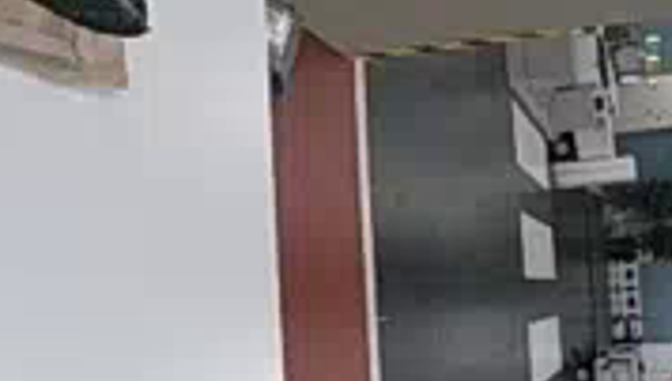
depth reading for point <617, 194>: 9.9 m.
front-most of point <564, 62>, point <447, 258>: Point <447, 258>.
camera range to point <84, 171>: 0.5 m.
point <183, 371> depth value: 0.5 m.
